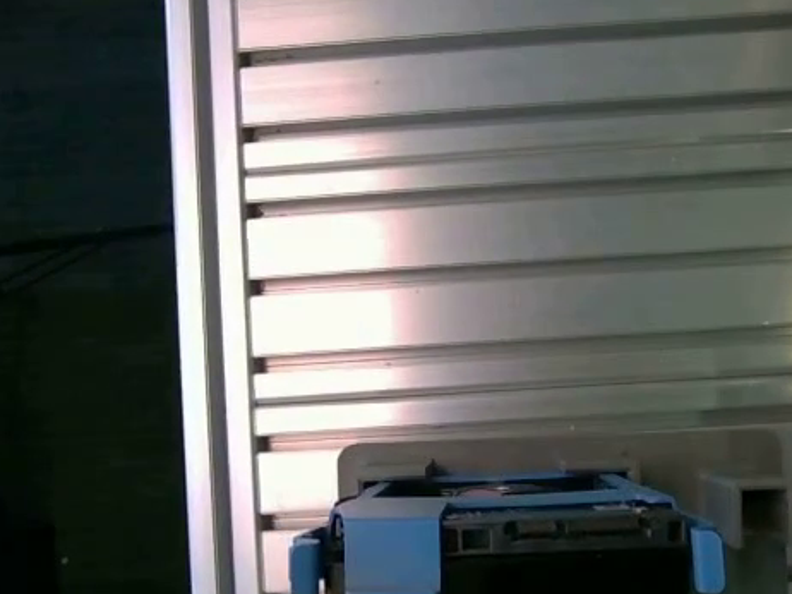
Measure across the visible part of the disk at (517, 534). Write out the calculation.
Physical size ≈ 11.4 cm
Endpoints: (295, 538), (716, 531)
Size in the image = √((716 - 295)² + (538 - 531)²) = 421 px
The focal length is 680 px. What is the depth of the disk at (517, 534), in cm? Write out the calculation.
Depth = focal length · physical size / size in the image = 680 · 11.4 / 421 = 18.4 cm
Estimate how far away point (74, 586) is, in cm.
116.8
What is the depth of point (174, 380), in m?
1.17
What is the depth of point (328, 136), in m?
0.35
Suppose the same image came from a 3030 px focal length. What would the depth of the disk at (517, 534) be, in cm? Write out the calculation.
Depth = focal length · physical size / size in the image = 3030 · 11.4 / 421 = 82.0 cm
